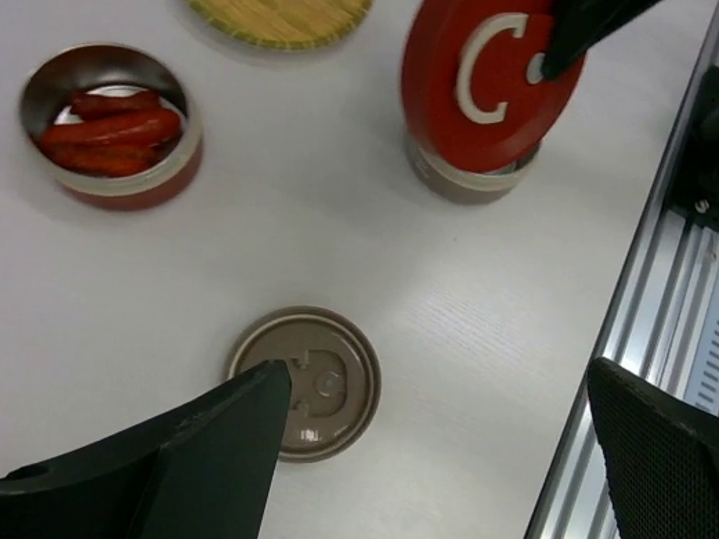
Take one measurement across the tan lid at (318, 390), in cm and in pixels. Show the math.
True size ≈ 11.5 cm
Opposite edges: (269, 315), (352, 443)
Size in pixels = √((352 - 269)² + (443 - 315)²) = 153 px
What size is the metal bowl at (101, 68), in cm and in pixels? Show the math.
True size ≈ 11.5 cm
Opposite edges: (54, 179), (171, 73)
Size in pixels = √((171 - 54)² + (179 - 73)²) = 158 px
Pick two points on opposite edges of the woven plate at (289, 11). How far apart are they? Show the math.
True size ≈ 14.6 cm
Opposite edges: (195, 11), (367, 11)
Size in pixels = 367 - 195 = 172 px
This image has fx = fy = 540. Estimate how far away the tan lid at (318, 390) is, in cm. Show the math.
Depth = focal length × true size / size in pixels = 540 × 11.5 / 153 = 40.6 cm
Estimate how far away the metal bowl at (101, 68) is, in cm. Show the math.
Depth = focal length × true size / size in pixels = 540 × 11.5 / 158 = 39.3 cm
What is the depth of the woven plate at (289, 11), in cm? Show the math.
Depth = focal length × true size / size in pixels = 540 × 14.6 / 172 = 45.8 cm
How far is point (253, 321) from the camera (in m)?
0.415
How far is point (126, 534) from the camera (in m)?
0.074
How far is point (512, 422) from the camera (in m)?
0.449
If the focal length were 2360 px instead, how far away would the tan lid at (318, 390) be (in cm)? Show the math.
Depth = focal length × true size / size in pixels = 2360 × 11.5 / 153 = 177.4 cm
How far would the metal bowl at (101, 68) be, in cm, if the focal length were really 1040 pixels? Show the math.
Depth = focal length × true size / size in pixels = 1040 × 11.5 / 158 = 75.7 cm
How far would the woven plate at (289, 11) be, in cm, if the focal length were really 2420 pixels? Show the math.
Depth = focal length × true size / size in pixels = 2420 × 14.6 / 172 = 205.4 cm
